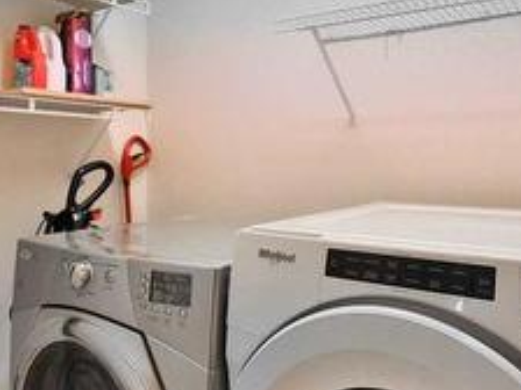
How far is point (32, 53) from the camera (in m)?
1.673
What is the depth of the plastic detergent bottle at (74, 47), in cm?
178.9
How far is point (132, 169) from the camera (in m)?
2.131
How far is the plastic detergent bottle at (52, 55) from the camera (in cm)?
170.4
